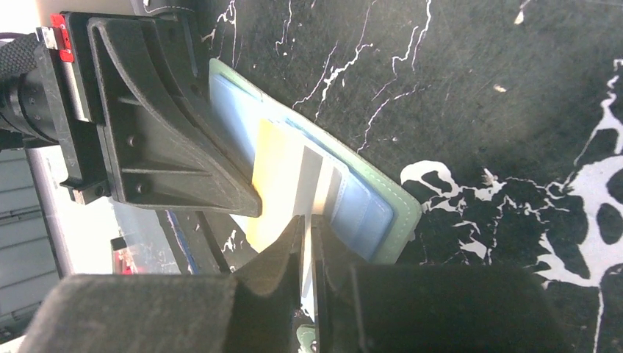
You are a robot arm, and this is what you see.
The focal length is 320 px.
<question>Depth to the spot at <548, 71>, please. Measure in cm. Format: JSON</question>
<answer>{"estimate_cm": 7.9}</answer>
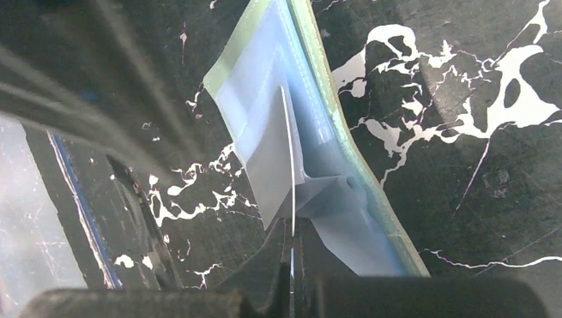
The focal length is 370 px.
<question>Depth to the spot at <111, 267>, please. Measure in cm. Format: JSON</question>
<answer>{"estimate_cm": 33.7}</answer>
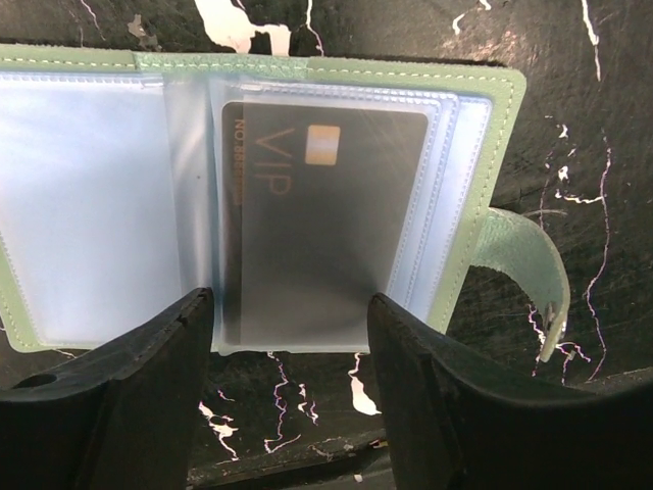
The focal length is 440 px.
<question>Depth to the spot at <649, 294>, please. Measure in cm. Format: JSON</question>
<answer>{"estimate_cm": 17.0}</answer>
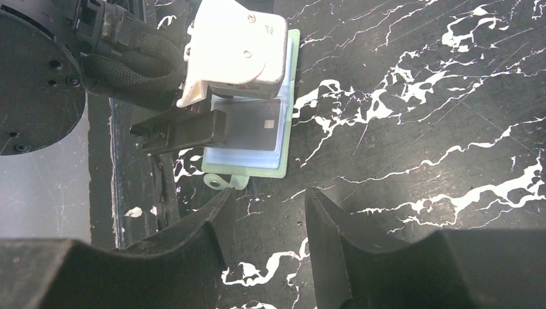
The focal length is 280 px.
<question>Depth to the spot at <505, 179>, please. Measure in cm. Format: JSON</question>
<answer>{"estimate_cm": 20.4}</answer>
